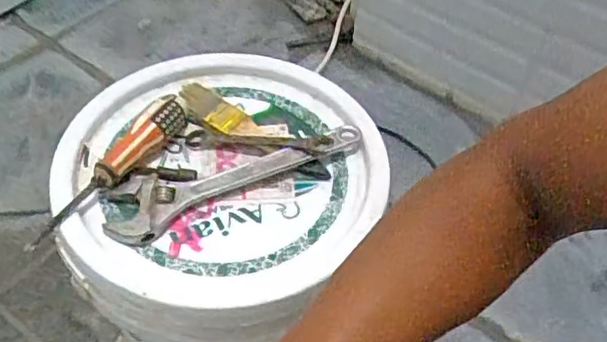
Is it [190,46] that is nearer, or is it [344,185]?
[344,185]

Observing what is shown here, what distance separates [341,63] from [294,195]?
62.5cm

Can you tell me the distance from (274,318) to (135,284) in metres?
0.11

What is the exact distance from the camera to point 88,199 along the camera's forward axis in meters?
0.52

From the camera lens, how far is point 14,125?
3.284 feet

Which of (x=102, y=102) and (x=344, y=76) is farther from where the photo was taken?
(x=344, y=76)

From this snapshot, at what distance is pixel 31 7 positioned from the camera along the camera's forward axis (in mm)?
1123

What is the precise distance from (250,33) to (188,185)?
70.3 centimetres

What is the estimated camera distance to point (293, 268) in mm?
493

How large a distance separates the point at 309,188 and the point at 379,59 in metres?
0.60

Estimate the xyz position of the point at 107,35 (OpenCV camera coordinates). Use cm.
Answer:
(-36.6, -25.4, 113.9)

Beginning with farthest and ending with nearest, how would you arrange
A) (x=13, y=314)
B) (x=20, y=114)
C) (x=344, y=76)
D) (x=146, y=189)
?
1. (x=344, y=76)
2. (x=20, y=114)
3. (x=13, y=314)
4. (x=146, y=189)

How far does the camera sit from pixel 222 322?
0.47 meters

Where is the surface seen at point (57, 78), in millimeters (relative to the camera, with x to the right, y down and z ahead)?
(-417, -157, 1036)

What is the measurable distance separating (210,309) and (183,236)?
3.24 inches

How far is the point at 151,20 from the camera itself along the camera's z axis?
1164 millimetres

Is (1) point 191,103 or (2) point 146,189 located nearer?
(2) point 146,189

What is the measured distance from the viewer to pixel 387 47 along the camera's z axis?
3.518 ft

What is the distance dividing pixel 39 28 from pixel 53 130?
0.790 ft

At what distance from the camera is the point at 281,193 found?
1.818 ft

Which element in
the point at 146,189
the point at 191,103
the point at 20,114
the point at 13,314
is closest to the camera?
the point at 146,189

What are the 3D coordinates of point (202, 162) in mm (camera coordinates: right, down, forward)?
(-96, -8, 575)

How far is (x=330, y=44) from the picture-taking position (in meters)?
1.17
